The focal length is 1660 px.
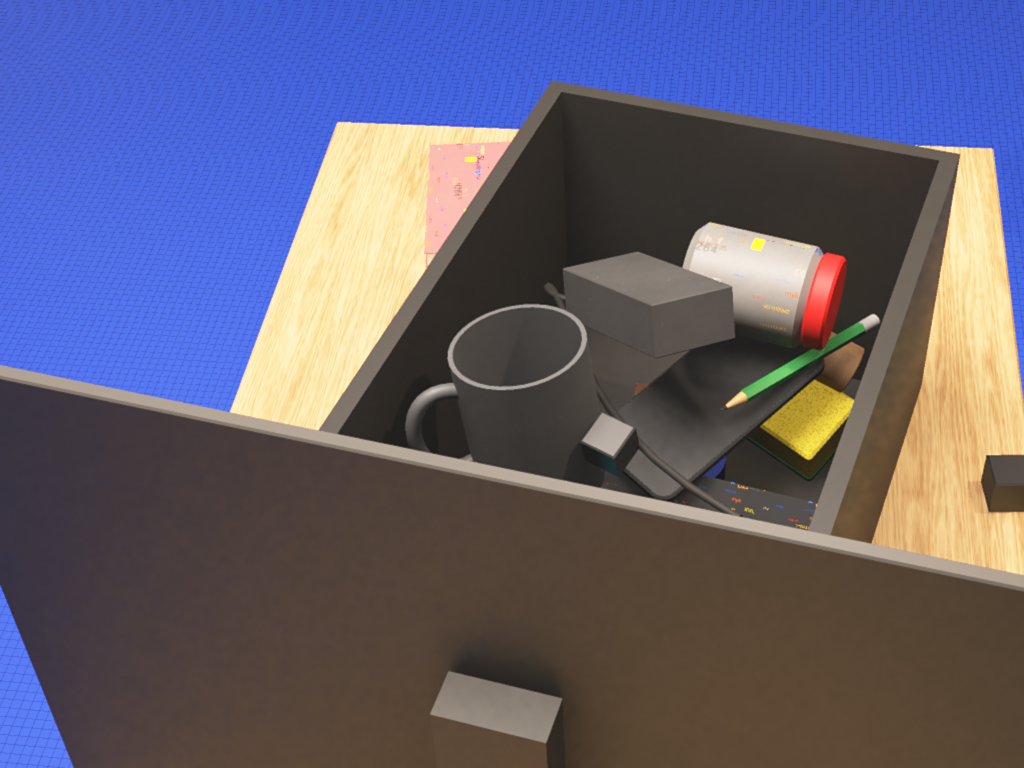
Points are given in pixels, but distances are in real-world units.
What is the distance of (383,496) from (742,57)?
8.709ft

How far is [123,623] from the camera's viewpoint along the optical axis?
835 mm

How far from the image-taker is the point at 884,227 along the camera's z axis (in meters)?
1.191

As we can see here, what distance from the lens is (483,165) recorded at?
4.935ft

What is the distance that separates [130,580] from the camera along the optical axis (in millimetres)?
806

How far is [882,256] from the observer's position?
1.209 metres

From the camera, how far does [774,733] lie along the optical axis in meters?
0.725

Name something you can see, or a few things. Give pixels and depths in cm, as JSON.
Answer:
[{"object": "phone", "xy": [697, 403], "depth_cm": 115.1}, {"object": "block", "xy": [650, 304], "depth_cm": 104.2}]

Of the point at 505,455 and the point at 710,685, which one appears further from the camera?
the point at 505,455

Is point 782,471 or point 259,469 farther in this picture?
point 782,471

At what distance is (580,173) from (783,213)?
0.518ft

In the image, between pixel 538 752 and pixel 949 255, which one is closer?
pixel 538 752

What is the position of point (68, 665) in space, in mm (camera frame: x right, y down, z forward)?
(-235, 149, 881)

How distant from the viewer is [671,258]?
1286 millimetres

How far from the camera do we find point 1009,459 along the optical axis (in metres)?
1.189

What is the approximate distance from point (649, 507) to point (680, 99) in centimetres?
254.9

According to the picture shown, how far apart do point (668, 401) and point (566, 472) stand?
152 millimetres

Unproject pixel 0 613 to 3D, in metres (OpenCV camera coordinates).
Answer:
(-0.705, 0.316, 2.292)
